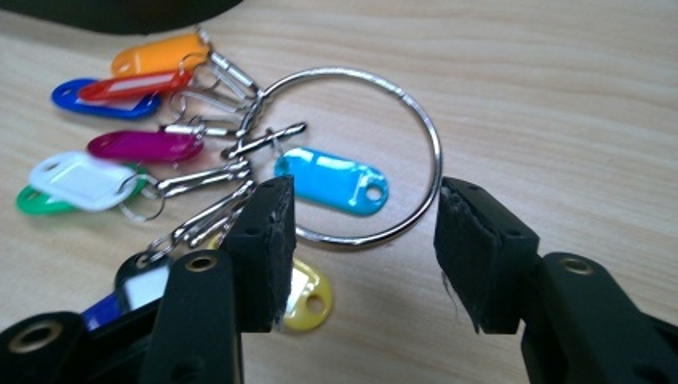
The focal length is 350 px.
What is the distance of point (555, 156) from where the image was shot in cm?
15.5

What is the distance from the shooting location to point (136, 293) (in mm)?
116

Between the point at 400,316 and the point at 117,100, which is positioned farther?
the point at 117,100

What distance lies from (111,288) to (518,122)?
0.604ft

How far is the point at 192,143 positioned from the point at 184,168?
0.01 meters

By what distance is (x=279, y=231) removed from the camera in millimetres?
81

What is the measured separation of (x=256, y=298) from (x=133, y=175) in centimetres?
9.3

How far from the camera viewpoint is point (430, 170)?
150mm

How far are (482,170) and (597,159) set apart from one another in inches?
2.13

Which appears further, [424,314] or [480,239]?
[424,314]

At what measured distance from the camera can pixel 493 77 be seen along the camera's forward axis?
17.2cm

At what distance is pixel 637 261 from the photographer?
0.448 feet

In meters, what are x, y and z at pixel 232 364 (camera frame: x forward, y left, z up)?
(0.047, 0.014, -0.024)

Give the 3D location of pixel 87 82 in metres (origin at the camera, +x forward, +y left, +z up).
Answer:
(0.159, 0.116, 0.050)

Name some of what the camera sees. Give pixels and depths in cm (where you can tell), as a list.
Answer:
- light blue tag [333, 181]: 14.2 cm
- large metal ring [424, 127]

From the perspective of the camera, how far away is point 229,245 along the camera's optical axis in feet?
0.23

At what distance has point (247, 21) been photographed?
0.18m

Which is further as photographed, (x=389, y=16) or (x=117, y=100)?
(x=389, y=16)
